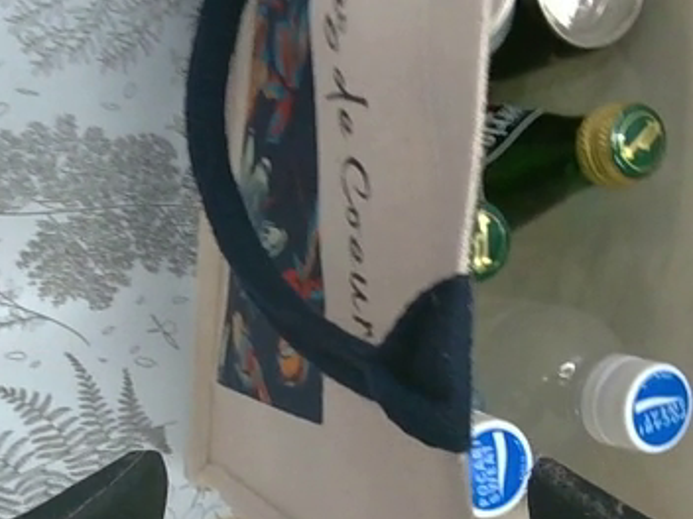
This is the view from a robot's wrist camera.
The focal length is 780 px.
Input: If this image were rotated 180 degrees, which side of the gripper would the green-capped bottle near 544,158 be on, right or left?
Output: Left
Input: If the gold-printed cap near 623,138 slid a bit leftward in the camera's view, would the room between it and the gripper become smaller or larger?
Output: Smaller
